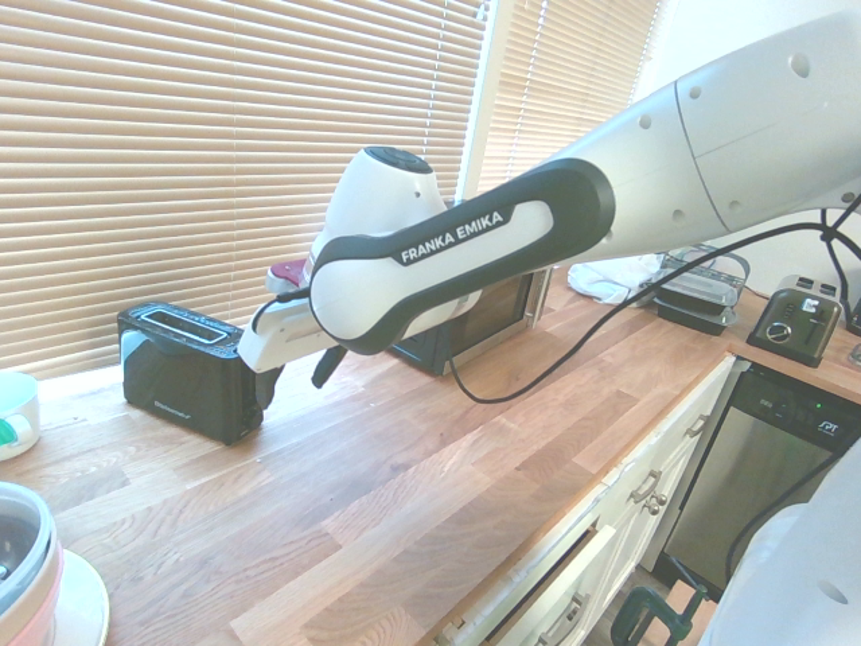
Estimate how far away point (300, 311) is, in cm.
55.5
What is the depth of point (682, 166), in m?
0.326
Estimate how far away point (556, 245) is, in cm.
34.6
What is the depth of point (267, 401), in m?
0.642
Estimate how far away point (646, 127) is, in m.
0.337
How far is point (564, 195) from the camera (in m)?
0.337
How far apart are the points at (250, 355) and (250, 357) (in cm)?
0.1
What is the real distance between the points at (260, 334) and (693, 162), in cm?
41.0
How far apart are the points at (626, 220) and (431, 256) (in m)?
0.132
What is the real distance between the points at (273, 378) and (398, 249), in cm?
29.2
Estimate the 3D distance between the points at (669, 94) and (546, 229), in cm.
11.3
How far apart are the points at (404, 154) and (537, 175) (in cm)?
20.9
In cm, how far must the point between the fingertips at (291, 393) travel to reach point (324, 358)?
6.2
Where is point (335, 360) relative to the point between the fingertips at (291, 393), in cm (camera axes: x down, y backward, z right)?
-4.4, 0.3, 5.8
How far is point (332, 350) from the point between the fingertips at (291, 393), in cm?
7.9
